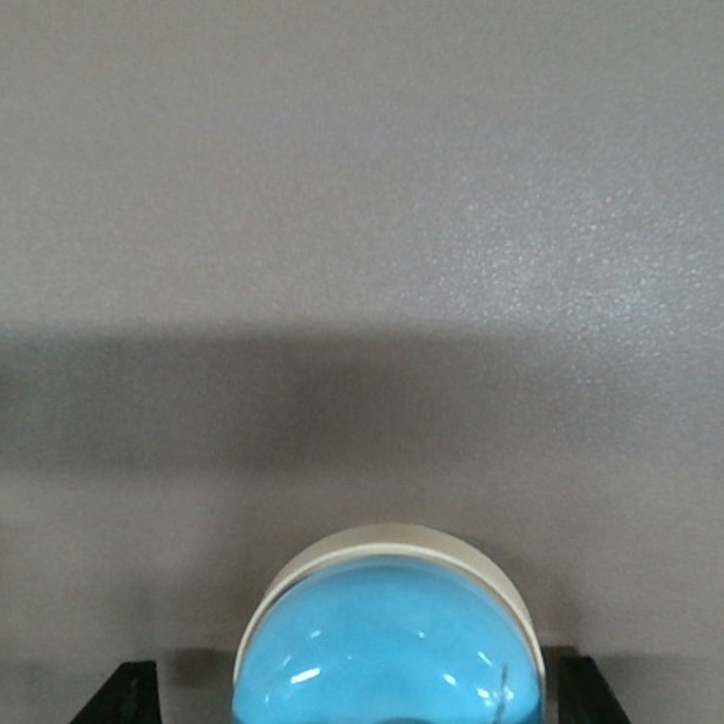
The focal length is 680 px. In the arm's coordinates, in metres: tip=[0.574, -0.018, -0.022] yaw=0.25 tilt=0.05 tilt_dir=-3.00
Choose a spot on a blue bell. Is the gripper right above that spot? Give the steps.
Blue bell: at (390, 691)
Where the gripper would land: (357, 672)
Offset right in the picture: about 0.011 m
Offset up in the picture: about 0.021 m, after correcting for the viewing angle (in raw pixels, the point is below the landing spot)
Picture right, in the arm's axes = (cos(yaw), sin(yaw)) = (cos(0.25), sin(0.25)) = (0.969, 0.247)
Picture up, in the arm's axes = (-sin(yaw), cos(yaw)) = (-0.247, 0.969)
Move = offset right * picture right + offset up * picture up = 0.011 * (0.969, 0.247) + 0.021 * (-0.247, 0.969) = (0.005, 0.023) m
Target = tip + move = (0.574, -0.018) + (0.005, 0.023) = (0.579, 0.005) m
Distance to move = sqrt(0.005^2 + 0.023^2) = 0.024 m
Lined up (within 0.02 m)? 0.024 >= 0.02, so no
